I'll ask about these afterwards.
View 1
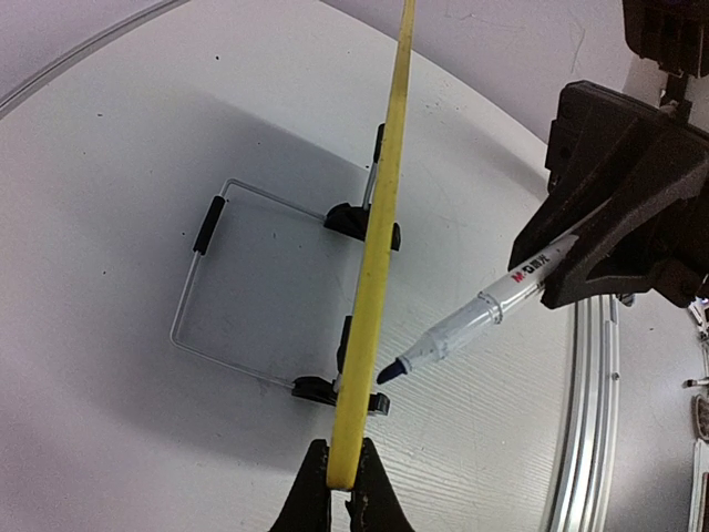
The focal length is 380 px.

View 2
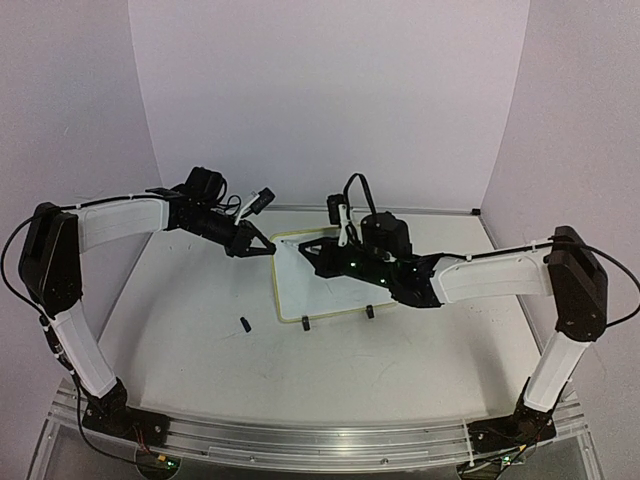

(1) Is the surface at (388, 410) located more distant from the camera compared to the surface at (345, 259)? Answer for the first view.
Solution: no
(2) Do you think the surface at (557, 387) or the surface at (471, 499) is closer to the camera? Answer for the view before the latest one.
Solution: That would be the surface at (471, 499).
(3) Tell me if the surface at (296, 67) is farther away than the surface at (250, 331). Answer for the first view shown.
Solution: yes
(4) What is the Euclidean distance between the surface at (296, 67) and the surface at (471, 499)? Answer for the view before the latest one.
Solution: roughly 53.2 centimetres
